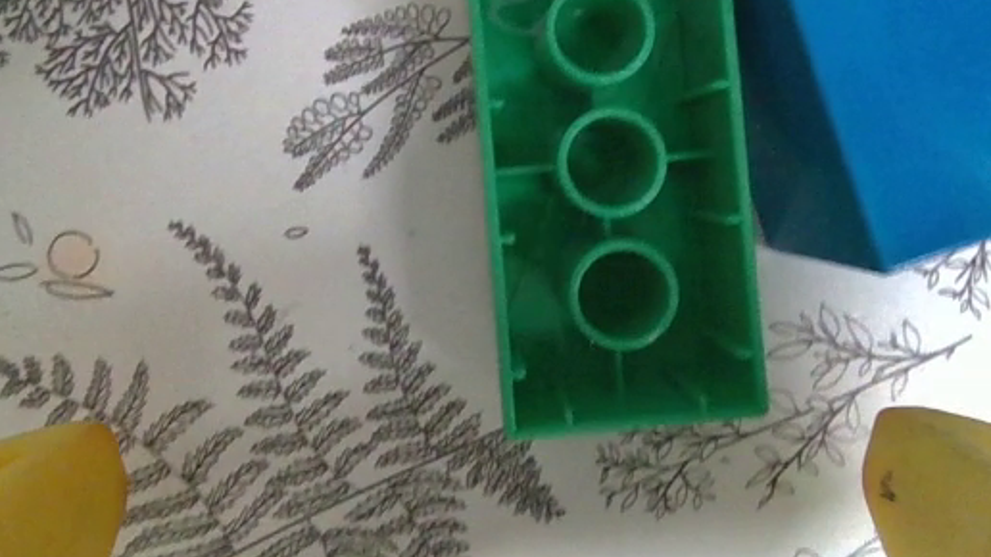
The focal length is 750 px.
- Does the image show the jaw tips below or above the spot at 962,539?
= above
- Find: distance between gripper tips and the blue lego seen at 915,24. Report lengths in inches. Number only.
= 2.8
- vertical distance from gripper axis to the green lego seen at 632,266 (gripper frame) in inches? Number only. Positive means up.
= 0.8
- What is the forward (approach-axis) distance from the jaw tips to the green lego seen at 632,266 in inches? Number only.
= 0.5
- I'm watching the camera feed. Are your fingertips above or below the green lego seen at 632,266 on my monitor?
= below
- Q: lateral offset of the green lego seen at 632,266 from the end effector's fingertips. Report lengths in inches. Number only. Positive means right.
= 0.7
